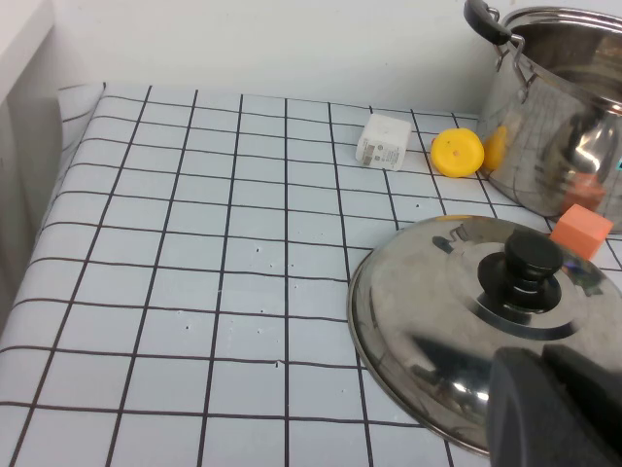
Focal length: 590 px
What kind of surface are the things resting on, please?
A white surface with dark grid lines

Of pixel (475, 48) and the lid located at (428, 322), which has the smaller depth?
lid located at (428, 322)

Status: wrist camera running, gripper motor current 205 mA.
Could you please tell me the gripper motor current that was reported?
The reported gripper motor current is 205 mA.

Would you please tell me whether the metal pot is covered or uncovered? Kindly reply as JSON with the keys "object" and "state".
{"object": "metal pot", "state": "uncovered"}

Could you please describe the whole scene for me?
A shiny metal pot stands at the upper right, with a round metal lid with a black knob lying in front of it. Nearby are a small white block-like object, a round yellow object and a small orange block, all on a white surface with a grid of dark lines. Part of a dark gripper shows at the lower right.

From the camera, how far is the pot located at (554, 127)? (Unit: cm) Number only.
48.2

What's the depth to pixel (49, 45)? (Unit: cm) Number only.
59.9

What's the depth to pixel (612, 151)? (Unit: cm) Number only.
46.7

